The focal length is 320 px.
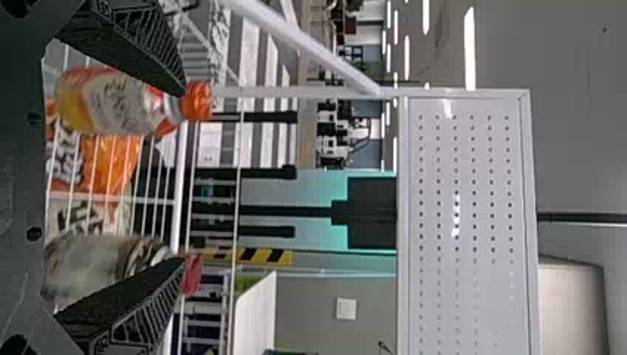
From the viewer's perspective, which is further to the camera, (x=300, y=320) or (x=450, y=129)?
(x=300, y=320)

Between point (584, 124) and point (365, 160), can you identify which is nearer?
point (584, 124)

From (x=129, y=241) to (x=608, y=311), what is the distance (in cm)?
256.3

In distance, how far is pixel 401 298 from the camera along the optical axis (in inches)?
17.83

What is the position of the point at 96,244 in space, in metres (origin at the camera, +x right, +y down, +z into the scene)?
(-0.187, 0.059, 0.274)

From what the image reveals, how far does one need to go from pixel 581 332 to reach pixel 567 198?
859 millimetres

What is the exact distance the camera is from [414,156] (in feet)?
1.549

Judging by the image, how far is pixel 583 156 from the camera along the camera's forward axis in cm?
210.9

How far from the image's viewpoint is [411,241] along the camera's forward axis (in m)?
0.459

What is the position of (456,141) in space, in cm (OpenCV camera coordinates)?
(21.0, -5.1, 47.0)

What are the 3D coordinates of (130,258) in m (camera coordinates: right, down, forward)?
(-0.153, 0.069, 0.267)

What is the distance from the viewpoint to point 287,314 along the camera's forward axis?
2.108m

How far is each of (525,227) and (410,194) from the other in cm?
16.6

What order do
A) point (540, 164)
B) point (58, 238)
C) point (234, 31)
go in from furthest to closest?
point (234, 31)
point (540, 164)
point (58, 238)

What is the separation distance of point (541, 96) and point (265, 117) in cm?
231.3

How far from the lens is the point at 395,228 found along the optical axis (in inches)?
55.69

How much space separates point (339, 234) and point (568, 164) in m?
1.693

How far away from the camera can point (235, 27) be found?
3.216 m

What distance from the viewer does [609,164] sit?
1.898 metres

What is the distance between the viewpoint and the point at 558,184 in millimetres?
2322

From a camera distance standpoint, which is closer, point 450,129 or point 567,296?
point 450,129

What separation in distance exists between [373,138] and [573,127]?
7.678 meters

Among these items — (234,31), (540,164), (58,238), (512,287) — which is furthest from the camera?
(234,31)
